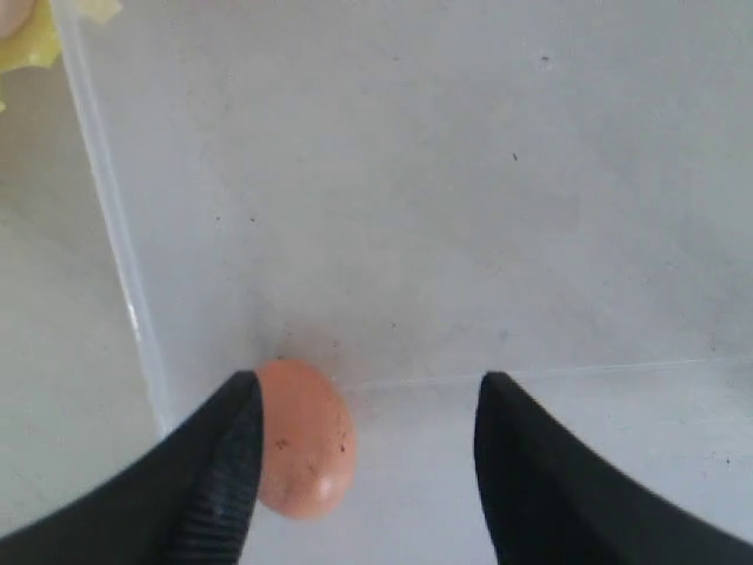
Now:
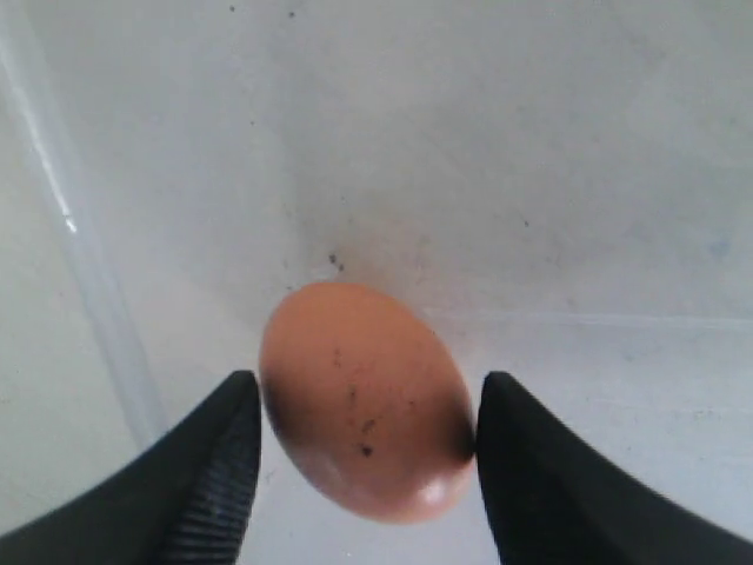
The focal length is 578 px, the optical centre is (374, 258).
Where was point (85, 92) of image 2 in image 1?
[123, 274]
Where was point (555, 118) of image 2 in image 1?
[403, 273]
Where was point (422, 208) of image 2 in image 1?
[336, 328]
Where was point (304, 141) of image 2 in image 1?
[262, 294]
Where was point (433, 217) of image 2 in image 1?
[343, 332]
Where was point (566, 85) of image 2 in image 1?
[405, 256]
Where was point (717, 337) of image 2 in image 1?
hidden
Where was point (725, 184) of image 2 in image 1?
[495, 302]
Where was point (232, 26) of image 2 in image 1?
[218, 233]
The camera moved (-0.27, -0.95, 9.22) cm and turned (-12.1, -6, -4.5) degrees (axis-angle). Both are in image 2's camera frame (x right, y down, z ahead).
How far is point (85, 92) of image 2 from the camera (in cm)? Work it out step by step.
In image 1: (123, 274)
Lens distortion: small
With the camera's turn undone = (123, 274) rotated by (12.1, 6, 4.5) degrees = (192, 135)
Shift in x = 192 - 85 = 107 px
Pixels from centre = 192 - 374 = -182 px
Depth = (focal length * move right - pixels from centre * move ahead) / shift = (578 * (-0.27) - (-182) * 9.22) / 107 = (-156.06 - (-1678.04)) / 107 = 1521.98 / 107 = 14.2 cm
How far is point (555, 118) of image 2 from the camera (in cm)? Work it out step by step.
In image 1: (403, 273)
Lens distortion: small
With the camera's turn undone = (403, 273) rotated by (12.1, 6, 4.5) degrees = (469, 154)
Shift in x = 469 - 555 = -86 px
Pixels from centre = 469 - 374 = 95 px
Depth = (focal length * move right - pixels from centre * move ahead) / shift = (578 * (-0.27) - 95 * 9.22) / (-86) = (-156.06 - 875.9) / (-86) = -1031.96 / (-86) = 12.0 cm
